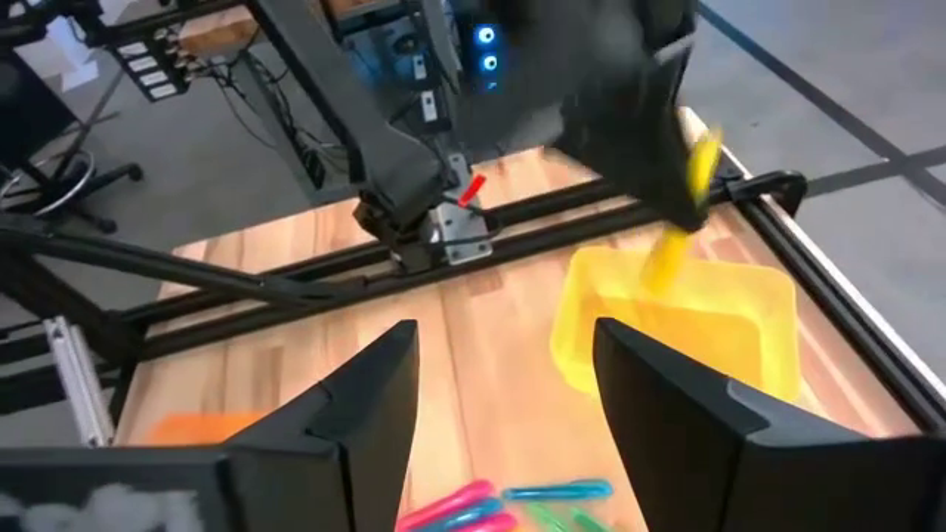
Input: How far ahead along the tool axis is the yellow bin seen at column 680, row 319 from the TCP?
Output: 323mm in the pointing direction.
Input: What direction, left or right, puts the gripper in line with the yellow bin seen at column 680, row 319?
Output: Confirmed: right.
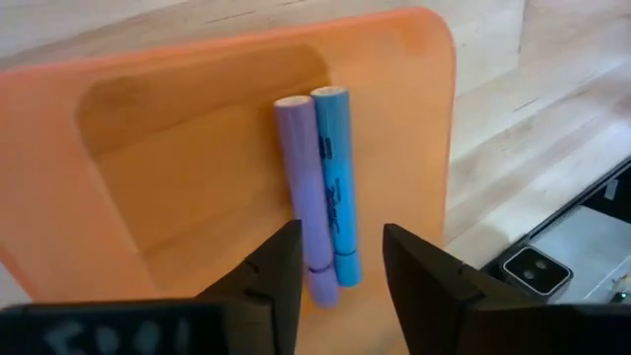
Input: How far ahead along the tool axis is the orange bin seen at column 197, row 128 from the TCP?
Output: 37mm in the pointing direction.
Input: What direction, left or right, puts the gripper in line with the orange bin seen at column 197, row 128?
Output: Confirmed: left.
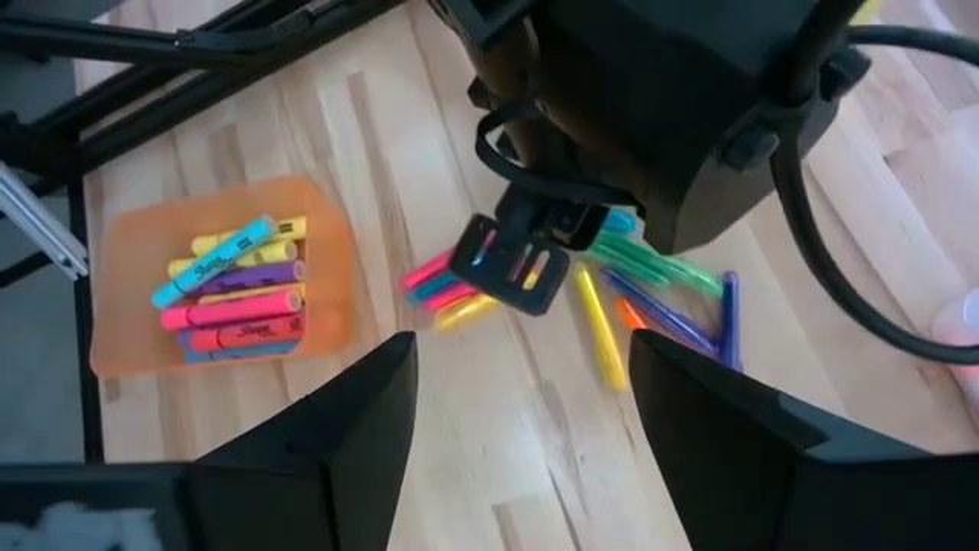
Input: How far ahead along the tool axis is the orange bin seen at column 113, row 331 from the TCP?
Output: 238mm in the pointing direction.
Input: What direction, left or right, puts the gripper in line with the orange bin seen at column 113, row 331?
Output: Confirmed: left.
